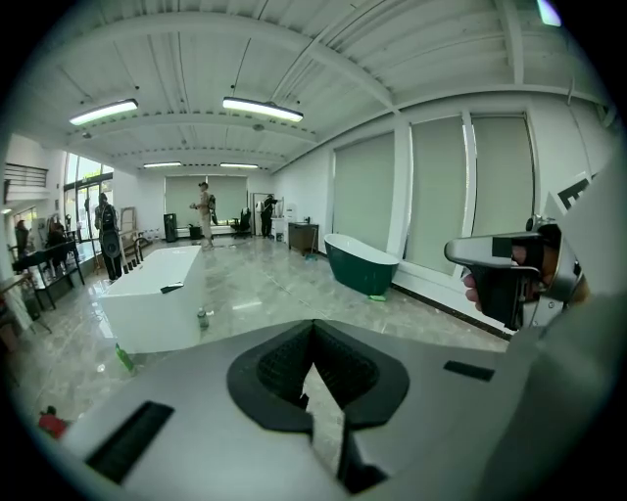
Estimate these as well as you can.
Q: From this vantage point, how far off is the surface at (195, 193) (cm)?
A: 468 cm
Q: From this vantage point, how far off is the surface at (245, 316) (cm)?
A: 146 cm
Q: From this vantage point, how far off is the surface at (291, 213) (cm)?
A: 469 cm
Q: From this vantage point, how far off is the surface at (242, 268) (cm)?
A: 269 cm
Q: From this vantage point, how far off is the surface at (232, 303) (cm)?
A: 164 cm
